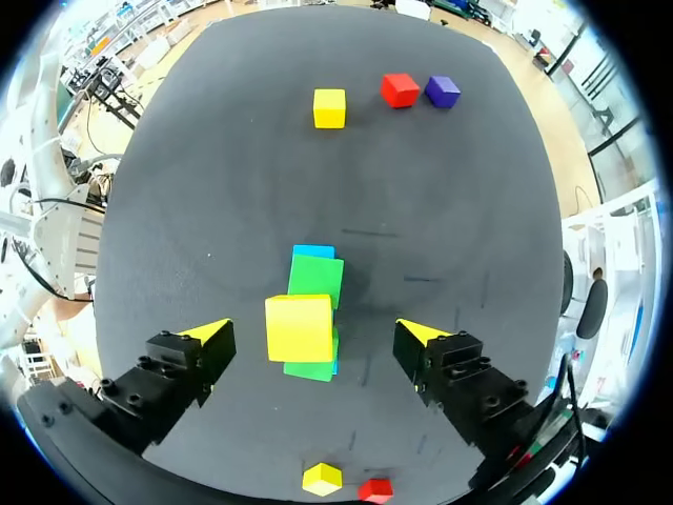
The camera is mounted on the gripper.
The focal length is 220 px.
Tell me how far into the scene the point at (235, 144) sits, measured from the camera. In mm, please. Looks like 209 mm.
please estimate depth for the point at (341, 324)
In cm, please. Depth: 18.0 cm.
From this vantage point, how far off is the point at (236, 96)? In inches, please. It's about 8.7 in away.
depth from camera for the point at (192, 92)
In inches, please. 9.1 in or so.
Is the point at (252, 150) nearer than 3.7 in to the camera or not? No.
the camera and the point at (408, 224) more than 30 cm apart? No.
